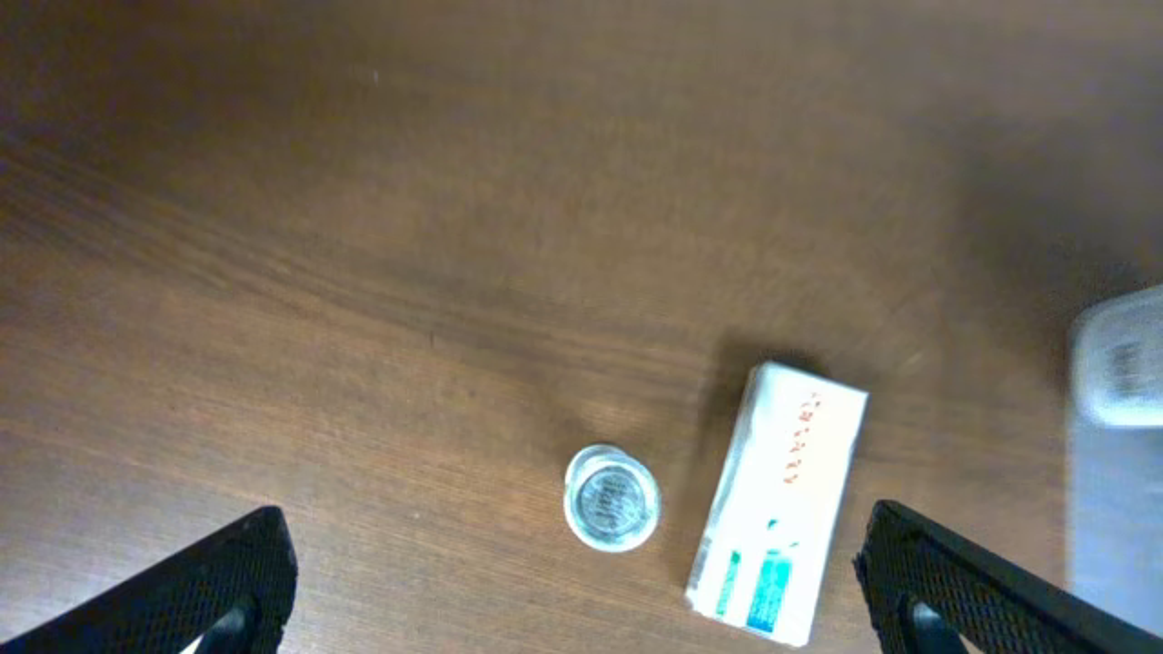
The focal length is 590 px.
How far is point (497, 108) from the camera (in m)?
0.350
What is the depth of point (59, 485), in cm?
31.0
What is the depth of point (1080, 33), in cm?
35.3
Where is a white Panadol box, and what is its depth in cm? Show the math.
Pixel: (756, 574)
Edges: (719, 485), (834, 519)
Size in pixels = √((834 - 719)² + (519 - 485)²) = 120 px
Actual size ≈ 5.4 cm
Depth = focal length × actual size / size in pixels = 590 × 5.4 / 120 = 26.6 cm
